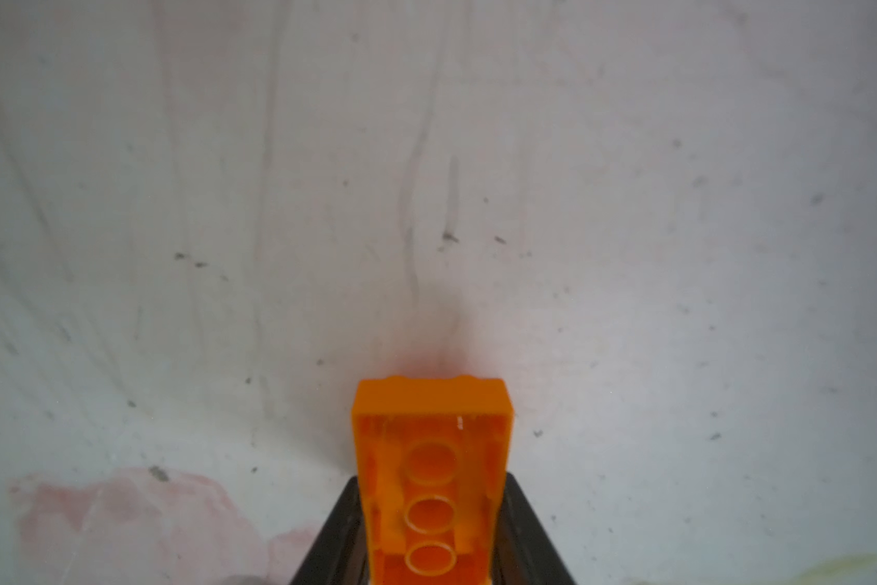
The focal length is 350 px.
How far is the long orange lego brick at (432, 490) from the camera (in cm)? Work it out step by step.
True size ≈ 3.0 cm
Opposite edges: (360, 491), (503, 490)
Apparent size = sqrt((503 - 360)^2 + (491 - 490)^2) = 143 px
Depth = focal length * true size / apparent size = 350 * 3.0 / 143 = 7.3 cm
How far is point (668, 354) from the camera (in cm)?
8.6
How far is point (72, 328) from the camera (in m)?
0.079
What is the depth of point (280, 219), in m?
0.070
